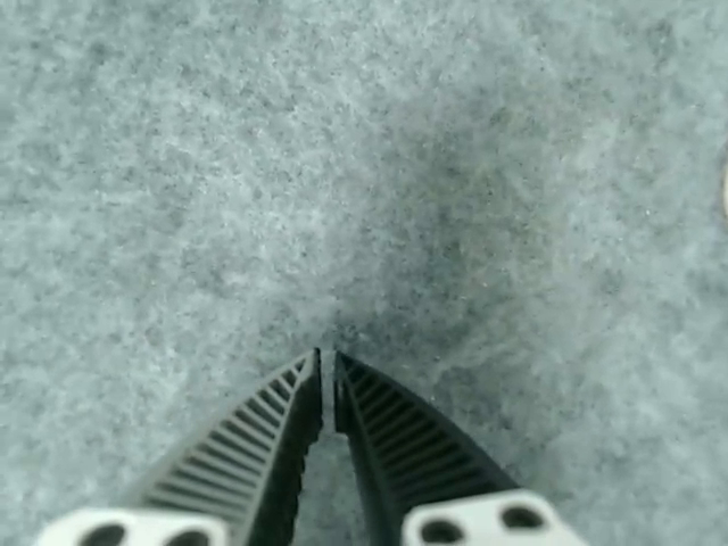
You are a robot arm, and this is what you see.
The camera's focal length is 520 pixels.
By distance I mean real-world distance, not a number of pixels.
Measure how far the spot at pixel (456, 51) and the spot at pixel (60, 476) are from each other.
0.175 m

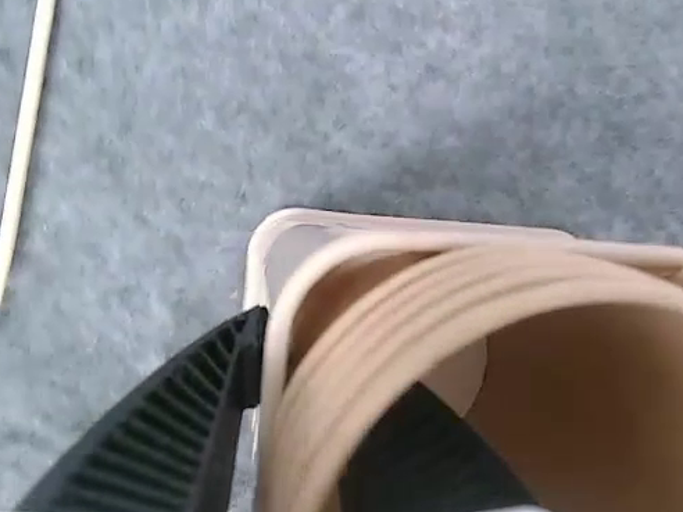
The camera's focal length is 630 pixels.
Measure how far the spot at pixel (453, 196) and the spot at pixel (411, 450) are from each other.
0.181 m

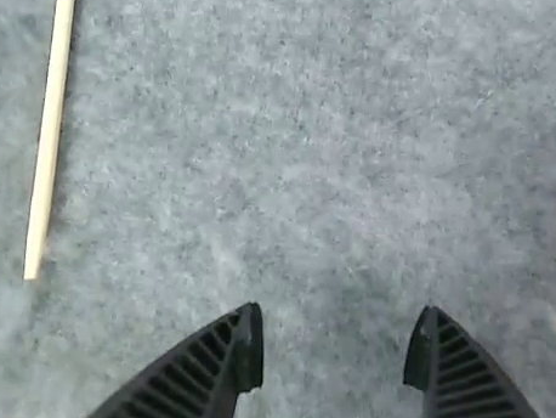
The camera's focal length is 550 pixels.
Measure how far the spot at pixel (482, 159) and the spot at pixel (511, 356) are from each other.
0.065 m

